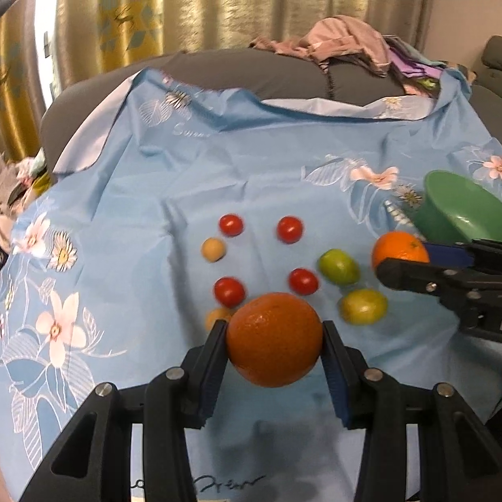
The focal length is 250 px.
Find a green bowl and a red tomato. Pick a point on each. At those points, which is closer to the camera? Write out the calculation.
Green bowl: pixel (457, 210), depth ~ 33.1 cm
Red tomato: pixel (228, 289), depth ~ 21.9 cm
Comparison: 21.9 < 33.1
Closer: red tomato
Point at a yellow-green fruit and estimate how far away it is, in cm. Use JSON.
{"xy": [365, 306], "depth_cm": 20.8}
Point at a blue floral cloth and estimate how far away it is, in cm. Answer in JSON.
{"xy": [104, 283], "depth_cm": 22.6}
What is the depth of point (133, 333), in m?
0.20
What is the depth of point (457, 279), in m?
0.10
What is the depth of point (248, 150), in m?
0.42
